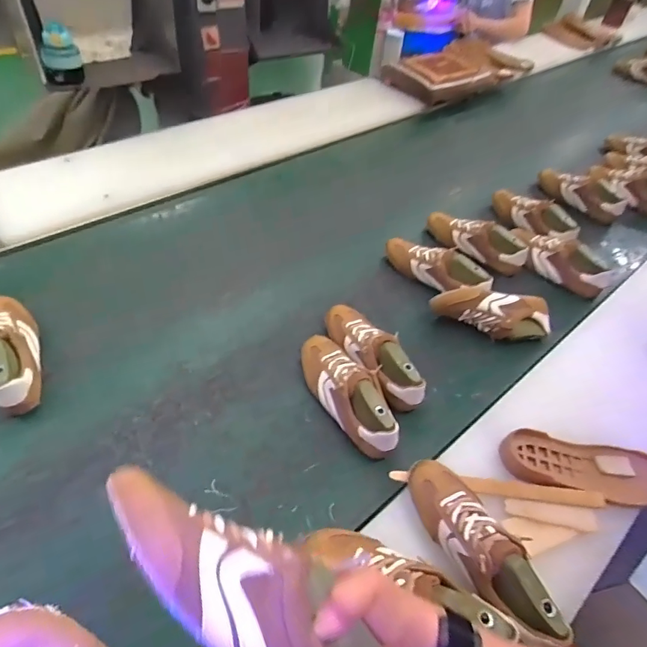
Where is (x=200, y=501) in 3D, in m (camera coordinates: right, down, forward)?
(-0.183, 0.264, 0.678)

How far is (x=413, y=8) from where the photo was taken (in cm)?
203.8

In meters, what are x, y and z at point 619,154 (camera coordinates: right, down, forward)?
(1.052, -0.602, 1.625)

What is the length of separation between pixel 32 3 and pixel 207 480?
1.580 m

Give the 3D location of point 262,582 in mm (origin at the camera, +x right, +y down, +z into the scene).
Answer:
(-43, 181, 319)

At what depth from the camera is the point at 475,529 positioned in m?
0.565

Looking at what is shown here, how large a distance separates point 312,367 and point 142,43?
1.457 meters

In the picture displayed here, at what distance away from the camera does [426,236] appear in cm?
121.7

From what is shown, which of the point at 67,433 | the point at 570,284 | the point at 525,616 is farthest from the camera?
the point at 570,284

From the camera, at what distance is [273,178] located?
4.018ft

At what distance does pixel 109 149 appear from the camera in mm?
1202

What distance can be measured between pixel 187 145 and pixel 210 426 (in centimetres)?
88.8

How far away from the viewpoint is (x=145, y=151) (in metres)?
1.239

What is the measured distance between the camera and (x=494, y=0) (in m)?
2.276

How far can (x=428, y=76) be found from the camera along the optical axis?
1648 millimetres

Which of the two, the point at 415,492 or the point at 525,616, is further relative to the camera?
the point at 415,492

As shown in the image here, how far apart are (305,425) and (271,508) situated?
149mm

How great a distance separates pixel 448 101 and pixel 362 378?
134.1 centimetres

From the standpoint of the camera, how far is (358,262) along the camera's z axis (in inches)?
43.39

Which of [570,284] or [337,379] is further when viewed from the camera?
[570,284]

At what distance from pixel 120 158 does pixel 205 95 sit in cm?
57.3

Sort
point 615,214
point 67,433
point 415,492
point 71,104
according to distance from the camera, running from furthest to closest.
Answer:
point 71,104
point 615,214
point 67,433
point 415,492

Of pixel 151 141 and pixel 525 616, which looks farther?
pixel 151 141
